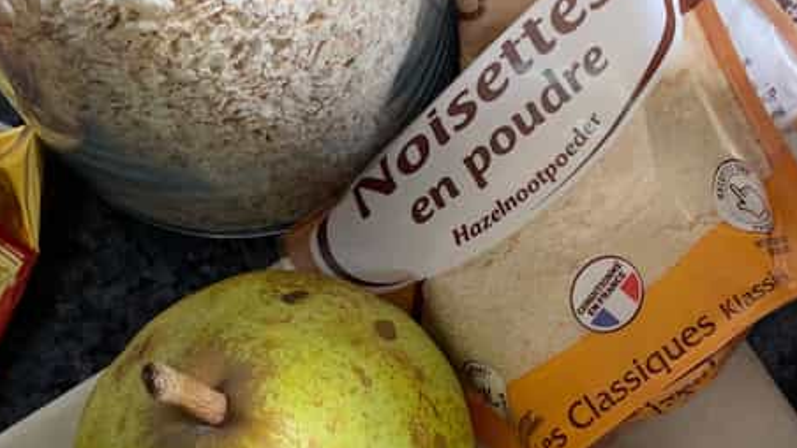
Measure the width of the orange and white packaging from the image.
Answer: 100mm wide.
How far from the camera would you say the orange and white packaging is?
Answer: It's about 490mm away.
